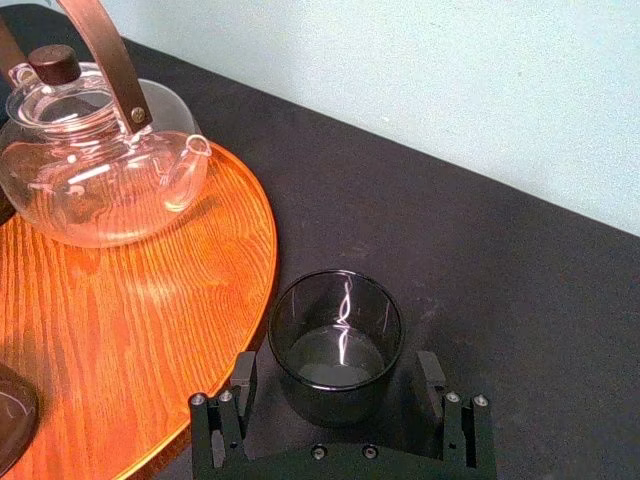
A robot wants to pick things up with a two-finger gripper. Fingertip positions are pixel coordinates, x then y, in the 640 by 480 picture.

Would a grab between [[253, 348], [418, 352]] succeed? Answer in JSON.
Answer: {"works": true}

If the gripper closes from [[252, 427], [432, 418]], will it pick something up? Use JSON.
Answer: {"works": false, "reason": "slips"}

